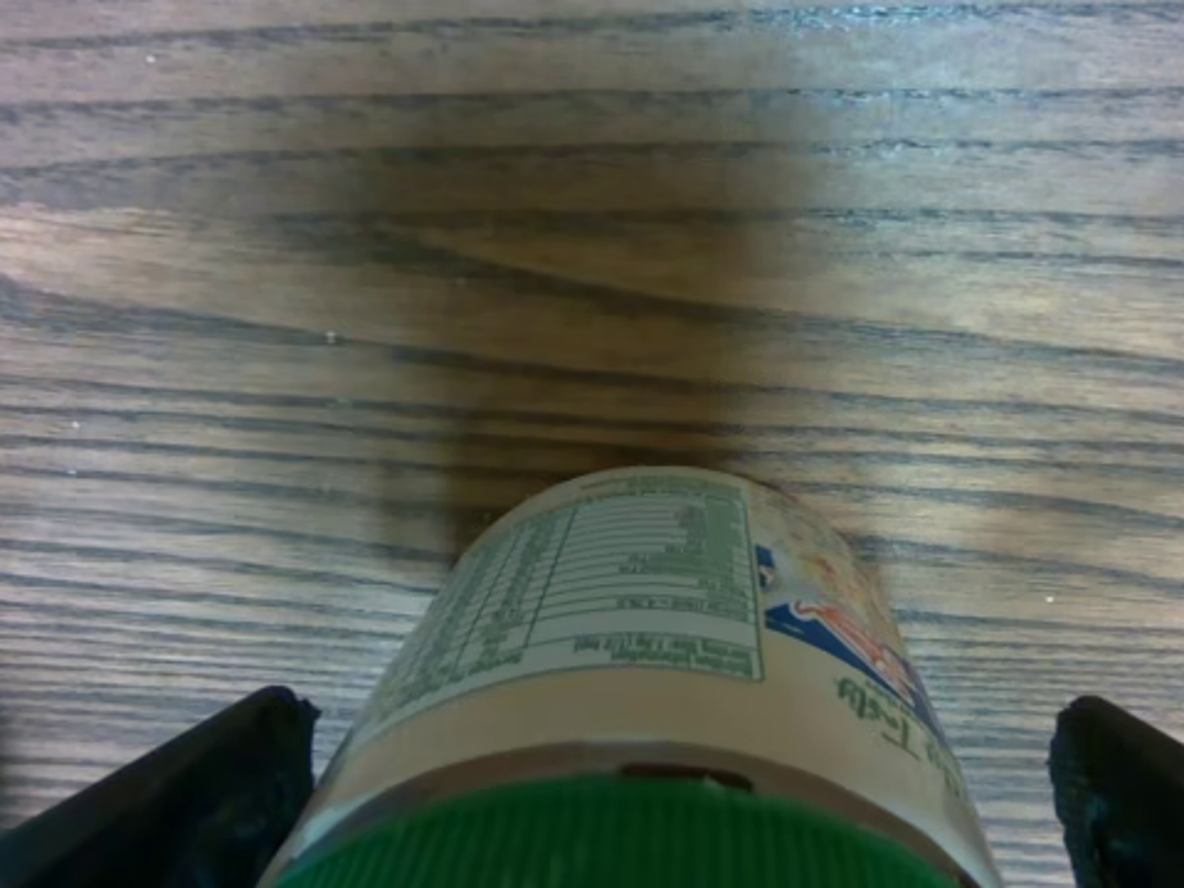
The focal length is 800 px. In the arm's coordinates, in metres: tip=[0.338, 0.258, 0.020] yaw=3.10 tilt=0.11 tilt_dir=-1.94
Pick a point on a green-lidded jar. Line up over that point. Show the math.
Green-lidded jar: pixel (645, 723)
Where the gripper would land: (694, 621)
Error right in the image ≈ -0.005 m
Error up in the image ≈ 0.027 m, after correcting for the viewing angle (in raw pixels, the point is below the landing spot)
Image right, in the arm's axes = (cos(yaw), sin(yaw)) = (cos(3.10), sin(3.10)) = (-0.999, 0.042)
Image up, in the arm's axes = (-sin(yaw), cos(yaw)) = (-0.042, -0.999)
Move = error right * image right + error up * image up = -0.005 * (-0.999, 0.042) + 0.027 * (-0.042, -0.999) = (0.004, -0.027) m
Goal = tip + move = (0.338, 0.258) + (0.004, -0.027) = (0.342, 0.231) m
Length of the move = sqrt(0.004^2 + (-0.027)^2) = 0.027 m
Lined up already (within 0.02 m)? 0.027 >= 0.02, so no
